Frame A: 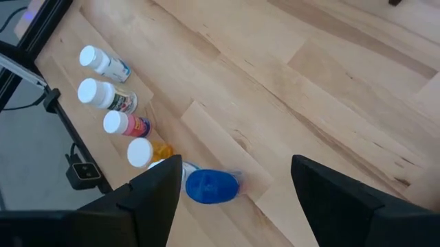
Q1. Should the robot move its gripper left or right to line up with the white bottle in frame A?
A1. left

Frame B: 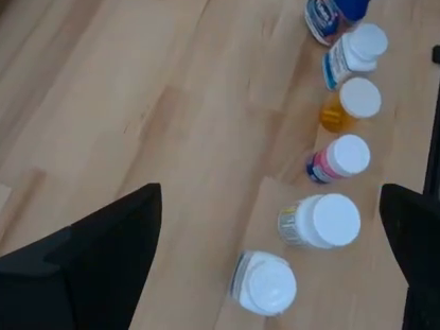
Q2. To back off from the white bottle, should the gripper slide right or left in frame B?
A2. left

